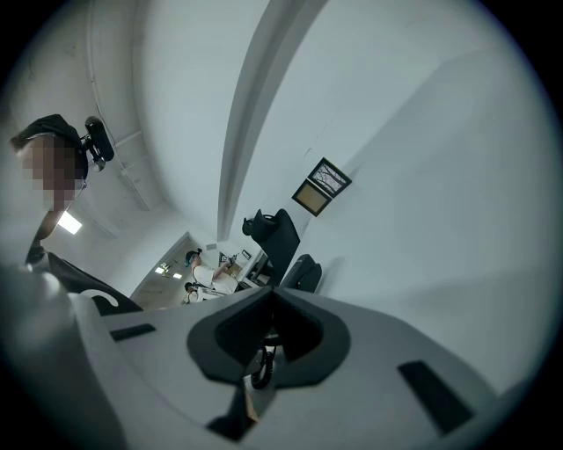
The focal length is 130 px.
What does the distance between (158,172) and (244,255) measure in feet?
6.698

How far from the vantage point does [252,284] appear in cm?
161.2

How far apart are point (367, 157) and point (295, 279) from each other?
0.536 metres

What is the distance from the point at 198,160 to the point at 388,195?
4.203 feet

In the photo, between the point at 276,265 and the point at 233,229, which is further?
the point at 233,229

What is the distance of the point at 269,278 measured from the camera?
62.34 inches

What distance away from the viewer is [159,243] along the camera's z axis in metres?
1.988

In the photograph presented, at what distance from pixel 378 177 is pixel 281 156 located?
2.159ft

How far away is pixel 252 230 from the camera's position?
96.4 centimetres

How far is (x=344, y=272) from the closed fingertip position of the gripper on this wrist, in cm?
17.8

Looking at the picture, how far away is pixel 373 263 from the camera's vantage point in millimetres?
176

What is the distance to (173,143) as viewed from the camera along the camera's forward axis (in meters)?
0.959

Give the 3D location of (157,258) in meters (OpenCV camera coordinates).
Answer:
(-2.168, 0.628, 1.871)

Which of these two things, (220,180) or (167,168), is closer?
(220,180)

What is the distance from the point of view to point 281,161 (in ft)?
2.747

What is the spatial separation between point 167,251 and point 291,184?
2496 mm

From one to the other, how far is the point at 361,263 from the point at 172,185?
2230 mm

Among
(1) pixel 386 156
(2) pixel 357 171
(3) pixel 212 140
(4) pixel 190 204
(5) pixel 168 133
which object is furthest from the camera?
(4) pixel 190 204

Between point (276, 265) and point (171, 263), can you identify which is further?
point (171, 263)

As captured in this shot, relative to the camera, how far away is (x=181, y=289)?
375.3cm

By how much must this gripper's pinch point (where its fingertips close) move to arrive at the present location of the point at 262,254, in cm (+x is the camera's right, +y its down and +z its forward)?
(-21.3, 37.0, 170.3)

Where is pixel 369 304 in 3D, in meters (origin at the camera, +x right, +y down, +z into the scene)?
(0.118, 0.104, 0.137)

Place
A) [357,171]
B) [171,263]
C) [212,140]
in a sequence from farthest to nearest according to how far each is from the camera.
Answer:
[171,263] > [212,140] > [357,171]

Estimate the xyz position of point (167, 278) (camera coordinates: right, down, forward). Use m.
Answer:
(-3.909, 1.915, 3.704)

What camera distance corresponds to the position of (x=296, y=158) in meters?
0.780

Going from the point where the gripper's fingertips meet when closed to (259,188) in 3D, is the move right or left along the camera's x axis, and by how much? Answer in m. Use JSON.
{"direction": "left", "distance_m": 0.149}

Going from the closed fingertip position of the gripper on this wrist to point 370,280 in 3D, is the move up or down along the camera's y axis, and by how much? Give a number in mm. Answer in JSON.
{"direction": "down", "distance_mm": 29}
